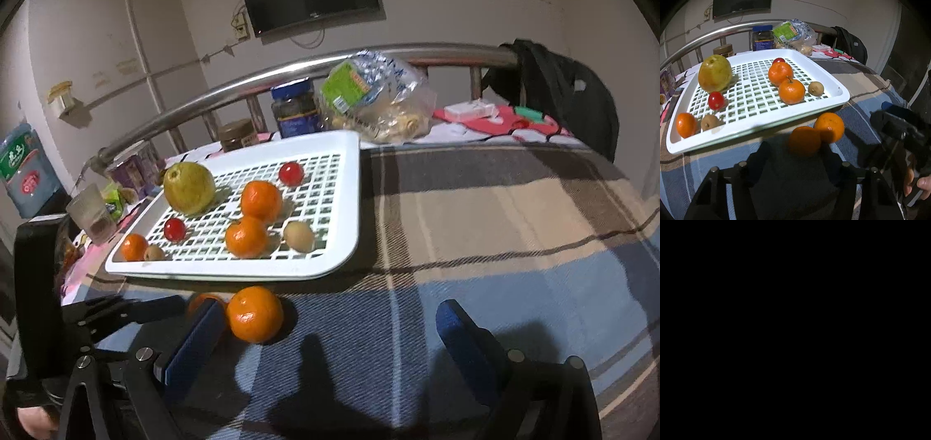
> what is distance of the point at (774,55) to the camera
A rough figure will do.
It's about 27 cm away.
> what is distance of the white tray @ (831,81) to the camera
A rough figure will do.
It's about 18 cm away.
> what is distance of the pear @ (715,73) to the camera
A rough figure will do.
It's about 12 cm away.
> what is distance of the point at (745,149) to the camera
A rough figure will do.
It's about 12 cm away.
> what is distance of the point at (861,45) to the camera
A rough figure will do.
It's about 55 cm away.
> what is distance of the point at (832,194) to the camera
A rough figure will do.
It's about 9 cm away.
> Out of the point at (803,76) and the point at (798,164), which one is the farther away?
The point at (803,76), I'd say.
